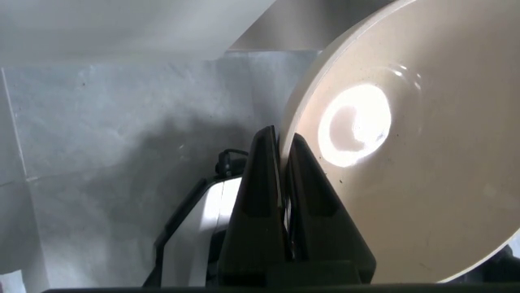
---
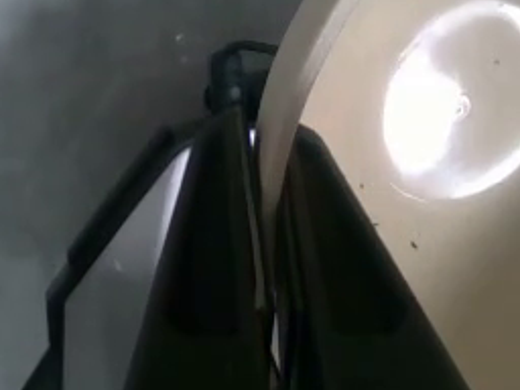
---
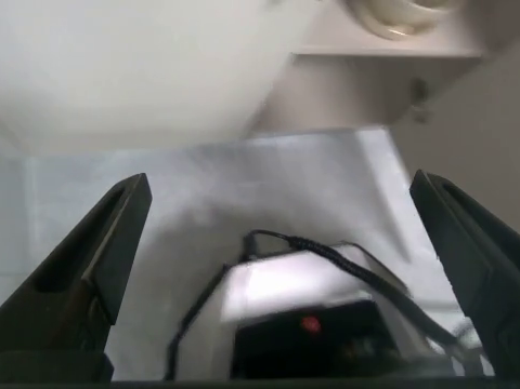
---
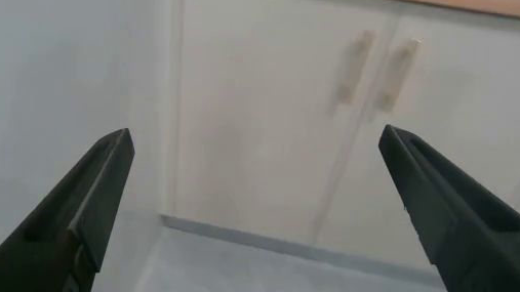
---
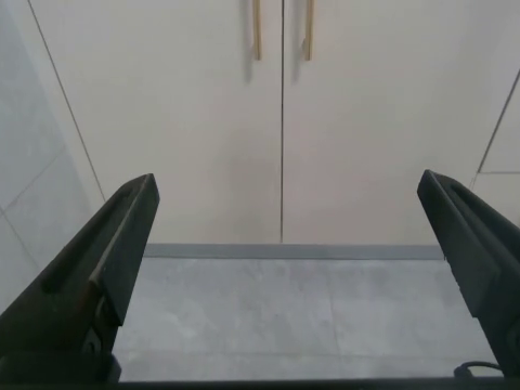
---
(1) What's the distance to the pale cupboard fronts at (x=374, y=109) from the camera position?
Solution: 64.7 cm.
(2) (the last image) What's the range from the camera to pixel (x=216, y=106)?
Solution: Looks like 65.6 cm.
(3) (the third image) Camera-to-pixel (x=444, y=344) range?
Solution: 65.9 cm from the camera.
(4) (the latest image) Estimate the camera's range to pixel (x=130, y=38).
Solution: It's about 59.0 cm away.
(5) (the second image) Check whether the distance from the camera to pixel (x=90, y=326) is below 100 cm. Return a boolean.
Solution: true
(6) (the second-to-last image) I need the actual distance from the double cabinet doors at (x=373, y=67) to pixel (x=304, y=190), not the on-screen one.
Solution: They're about 34.0 cm apart.
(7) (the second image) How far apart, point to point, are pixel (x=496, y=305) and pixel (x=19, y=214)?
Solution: Somewhere around 57.9 cm.
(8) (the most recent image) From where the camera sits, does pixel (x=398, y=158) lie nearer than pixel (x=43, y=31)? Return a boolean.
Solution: false
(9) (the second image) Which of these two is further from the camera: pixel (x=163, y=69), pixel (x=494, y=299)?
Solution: Pixel (x=163, y=69) is deeper.
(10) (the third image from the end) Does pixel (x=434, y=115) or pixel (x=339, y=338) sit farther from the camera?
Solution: Pixel (x=434, y=115).
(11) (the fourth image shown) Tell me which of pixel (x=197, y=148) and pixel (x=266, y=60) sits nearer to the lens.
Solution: Pixel (x=266, y=60), I think.
